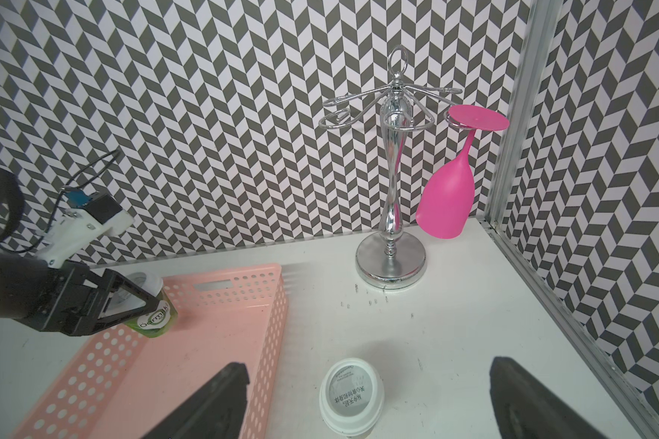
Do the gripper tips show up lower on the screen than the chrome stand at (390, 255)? yes
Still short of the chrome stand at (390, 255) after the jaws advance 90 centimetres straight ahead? no
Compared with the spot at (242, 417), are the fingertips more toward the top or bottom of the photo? top
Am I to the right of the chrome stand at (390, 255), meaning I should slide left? no
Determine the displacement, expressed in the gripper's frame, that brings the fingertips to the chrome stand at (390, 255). 7.3 centimetres right; 19.1 centimetres down; 36.6 centimetres forward
